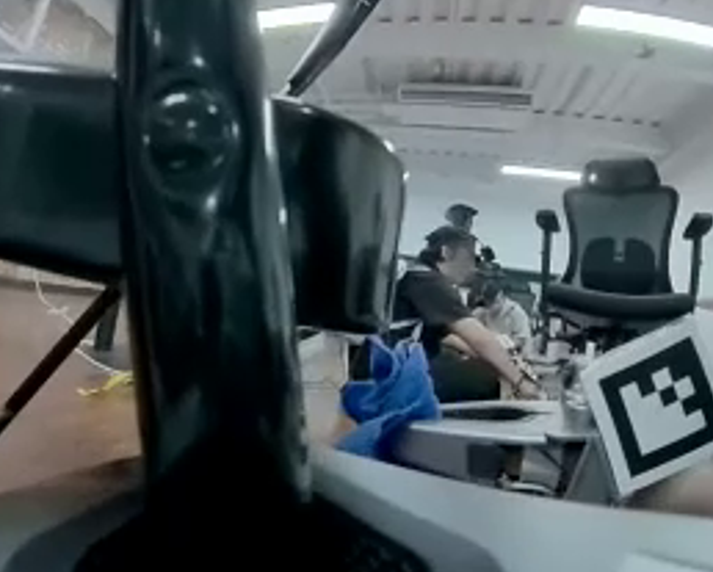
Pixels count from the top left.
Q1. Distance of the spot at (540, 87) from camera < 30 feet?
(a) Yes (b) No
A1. a

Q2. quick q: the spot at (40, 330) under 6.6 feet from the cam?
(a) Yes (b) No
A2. a

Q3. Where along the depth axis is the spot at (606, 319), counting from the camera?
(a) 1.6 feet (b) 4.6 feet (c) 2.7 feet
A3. b

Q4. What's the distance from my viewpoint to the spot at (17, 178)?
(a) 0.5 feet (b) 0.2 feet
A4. b

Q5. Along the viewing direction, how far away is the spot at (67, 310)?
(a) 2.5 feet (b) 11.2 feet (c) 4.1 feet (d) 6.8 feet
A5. d

